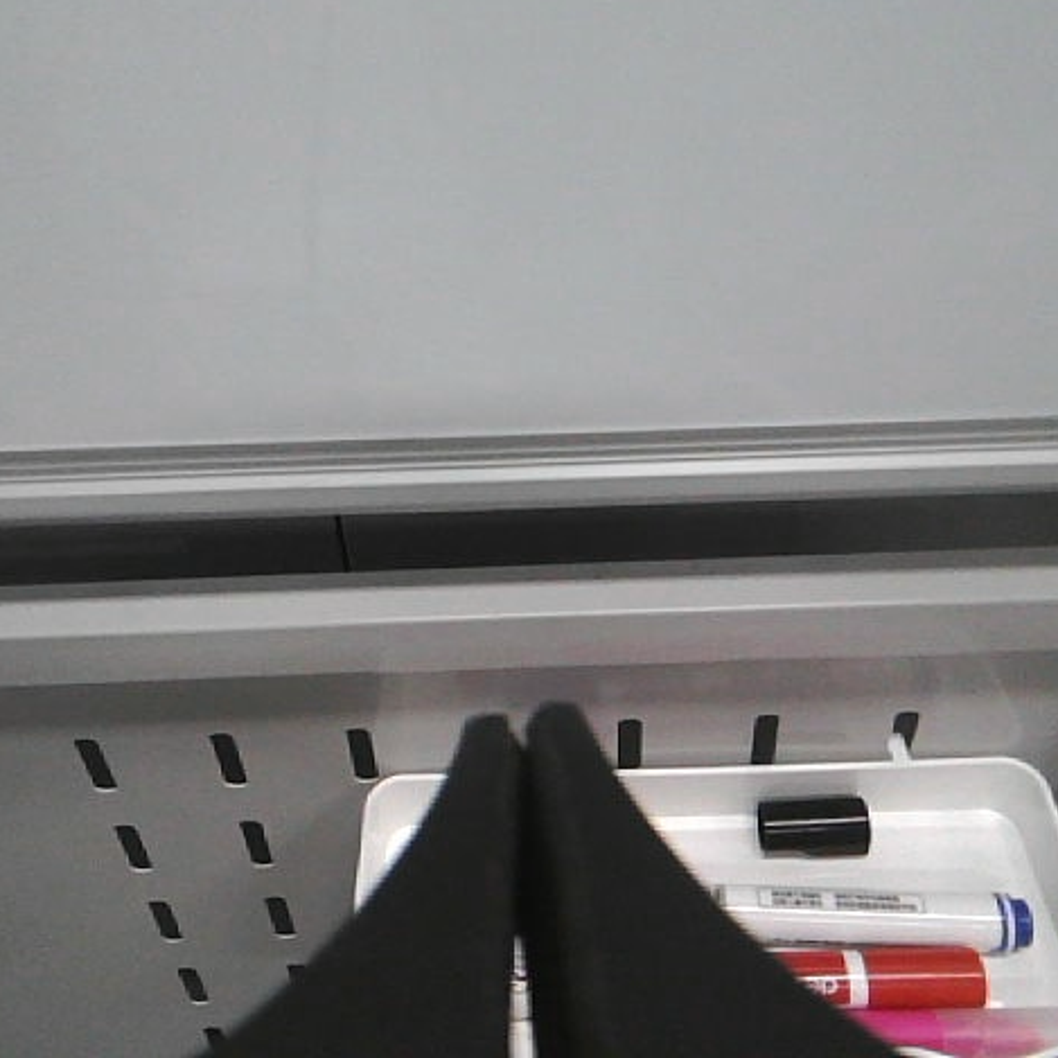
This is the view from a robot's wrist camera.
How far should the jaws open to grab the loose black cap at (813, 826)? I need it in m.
0.019 metres
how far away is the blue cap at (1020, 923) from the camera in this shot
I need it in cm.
29.9 centimetres
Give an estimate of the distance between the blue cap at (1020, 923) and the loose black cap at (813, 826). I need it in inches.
2.3 inches
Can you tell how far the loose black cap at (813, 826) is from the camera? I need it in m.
0.319 metres
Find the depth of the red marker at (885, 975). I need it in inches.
11.2 inches
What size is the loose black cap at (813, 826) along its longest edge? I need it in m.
0.032 metres
